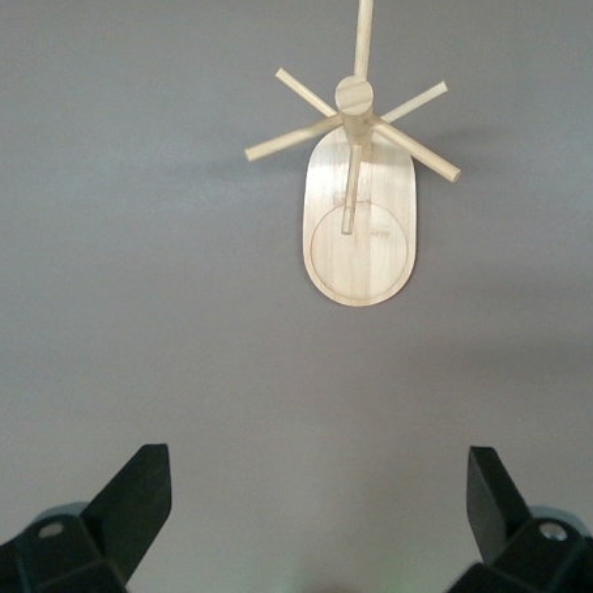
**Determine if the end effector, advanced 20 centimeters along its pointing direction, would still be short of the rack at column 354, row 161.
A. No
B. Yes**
B

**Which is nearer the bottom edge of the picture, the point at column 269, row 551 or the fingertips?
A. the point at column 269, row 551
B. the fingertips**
A

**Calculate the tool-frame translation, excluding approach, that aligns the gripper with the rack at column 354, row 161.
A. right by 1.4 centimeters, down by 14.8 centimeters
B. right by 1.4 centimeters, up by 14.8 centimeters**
B

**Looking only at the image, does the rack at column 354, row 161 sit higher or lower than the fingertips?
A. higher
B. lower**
A

